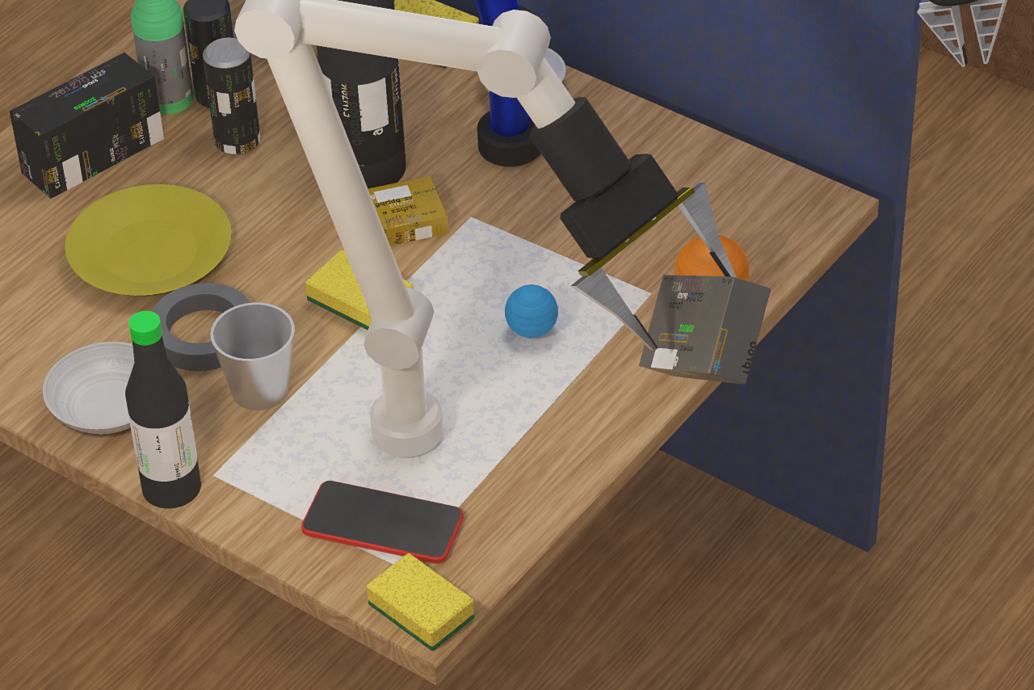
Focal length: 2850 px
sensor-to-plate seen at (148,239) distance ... 10.3 ft
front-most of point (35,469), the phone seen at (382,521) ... The phone seen at (382,521)
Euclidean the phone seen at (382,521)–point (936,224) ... 4.8 ft
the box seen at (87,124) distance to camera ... 10.5 ft
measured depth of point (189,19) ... 10.6 ft
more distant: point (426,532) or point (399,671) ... Point (399,671)
